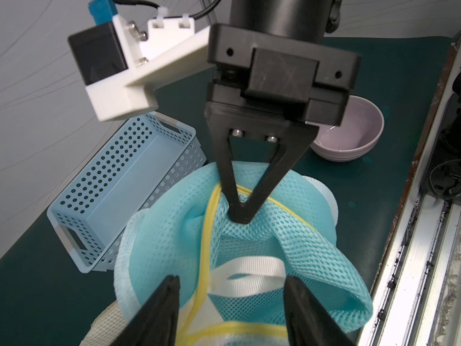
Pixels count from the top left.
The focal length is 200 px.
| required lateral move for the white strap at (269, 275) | right |
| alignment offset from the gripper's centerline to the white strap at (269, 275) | 2.4 cm right, then 2.4 cm down |
